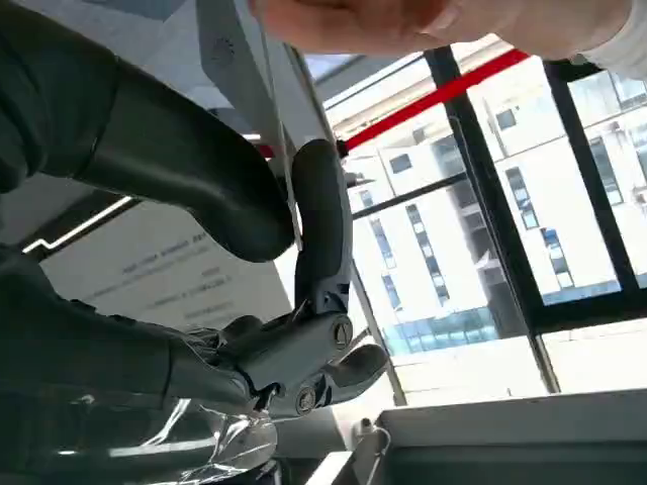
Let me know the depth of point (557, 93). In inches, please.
120.3
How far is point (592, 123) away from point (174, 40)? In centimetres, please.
271.0
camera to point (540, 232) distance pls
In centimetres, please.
328.1
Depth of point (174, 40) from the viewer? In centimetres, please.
208.1
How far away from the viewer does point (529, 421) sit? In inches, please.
118.7
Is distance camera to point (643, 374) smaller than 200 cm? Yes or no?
no
